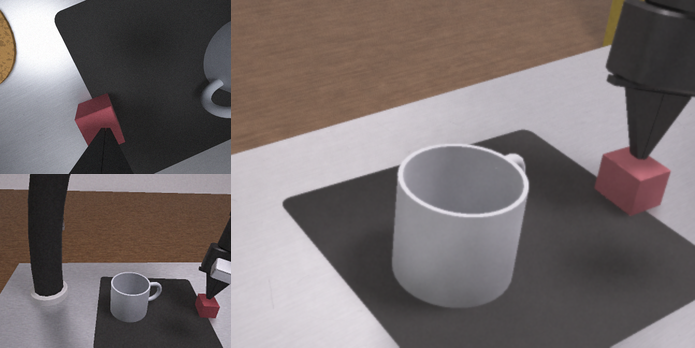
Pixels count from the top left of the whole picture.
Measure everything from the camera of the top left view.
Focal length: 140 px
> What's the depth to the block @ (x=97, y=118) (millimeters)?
127
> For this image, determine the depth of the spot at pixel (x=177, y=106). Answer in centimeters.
18
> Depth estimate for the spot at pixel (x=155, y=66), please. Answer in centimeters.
16
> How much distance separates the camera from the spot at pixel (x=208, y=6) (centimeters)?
15
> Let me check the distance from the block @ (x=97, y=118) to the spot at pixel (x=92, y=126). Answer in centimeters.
1
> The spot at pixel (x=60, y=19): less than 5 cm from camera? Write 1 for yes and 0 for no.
0
